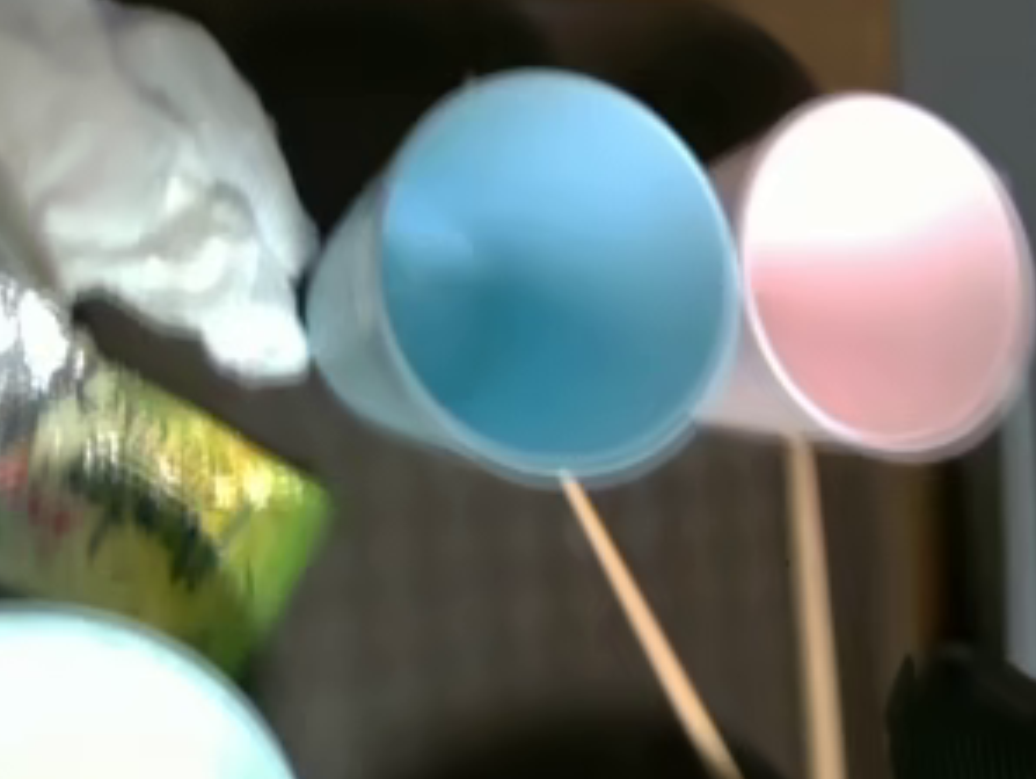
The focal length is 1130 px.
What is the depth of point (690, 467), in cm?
30.6
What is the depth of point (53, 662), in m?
0.21
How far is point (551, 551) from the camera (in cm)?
29.0
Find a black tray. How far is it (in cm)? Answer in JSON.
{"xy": [450, 683], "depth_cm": 27.7}
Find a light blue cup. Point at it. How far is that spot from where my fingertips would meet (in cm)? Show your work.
Where the fingertips would meet: pixel (359, 704), depth ~ 9.5 cm
Light blue cup: pixel (526, 286), depth ~ 27.2 cm
Forward = object depth - fingertip depth = 27.2 - 9.5 = 17.7 cm
Right of the fingertips ~ 3.8 cm
Down from the fingertips ~ -3.8 cm
Straight-line distance = sqrt(forward**2 + right**2 + down**2) = sqrt(17.7**2 + 3.8**2 + (-3.8)**2) = 18.5 cm
